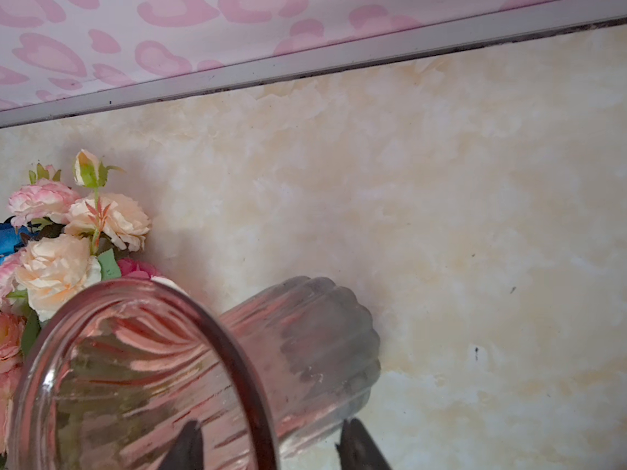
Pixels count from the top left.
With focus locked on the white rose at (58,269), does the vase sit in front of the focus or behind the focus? in front of the focus
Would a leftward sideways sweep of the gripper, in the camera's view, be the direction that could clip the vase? yes
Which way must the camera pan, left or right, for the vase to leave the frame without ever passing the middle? right
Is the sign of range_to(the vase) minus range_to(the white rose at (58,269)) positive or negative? negative
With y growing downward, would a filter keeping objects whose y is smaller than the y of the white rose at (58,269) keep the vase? no
